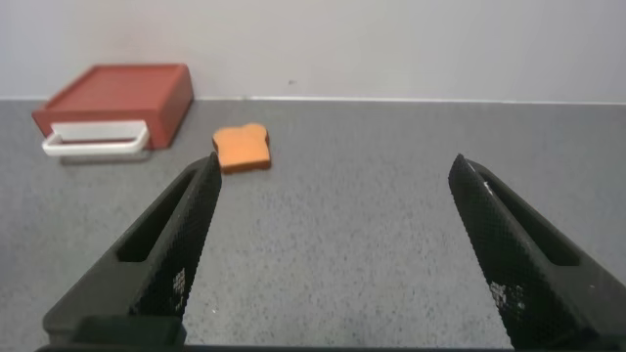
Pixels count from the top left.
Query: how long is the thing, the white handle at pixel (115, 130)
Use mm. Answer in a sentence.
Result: The true length of the white handle at pixel (115, 130), not its pixel size, is 159 millimetres.
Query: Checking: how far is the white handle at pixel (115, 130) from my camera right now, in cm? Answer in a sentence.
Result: In camera coordinates, the white handle at pixel (115, 130) has a depth of 52.4 centimetres.
